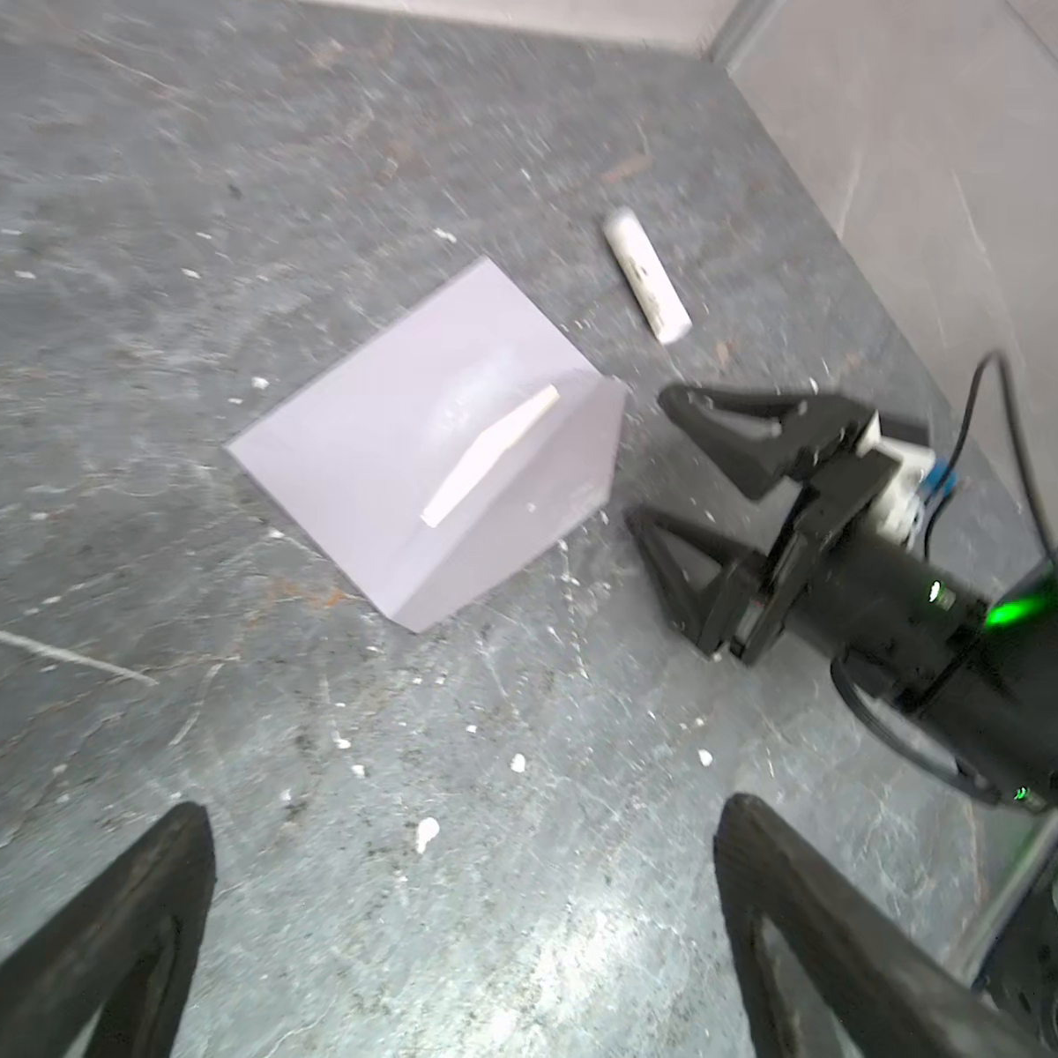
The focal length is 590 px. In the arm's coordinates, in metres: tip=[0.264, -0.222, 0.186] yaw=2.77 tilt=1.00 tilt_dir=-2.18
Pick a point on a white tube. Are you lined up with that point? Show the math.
White tube: at (644, 274)
Where the gripper would land if lowered straight down: (309, 843)
Gap right in the picture ≈ 0.197 m
Gap up in the picture ≈ 0.341 m
Picture right, in the arm's axes = (cos(yaw), sin(yaw)) = (cos(2.77), sin(2.77)) = (-0.932, 0.363)
Picture up, in the arm's axes = (-sin(yaw), cos(yaw)) = (-0.363, -0.932)
Move = gap right · picture right + gap up · picture up = 0.197 · (-0.932, 0.363) + 0.341 · (-0.363, -0.932) = (-0.307, -0.246) m
New position = tip + move = (0.264, -0.222) + (-0.307, -0.246) = (-0.043, -0.468) m
Distance to move = √((-0.307)² + (-0.246)²) = 0.393 m
Lined up (within 0.02 m)? 0.393 ≥ 0.02, so no
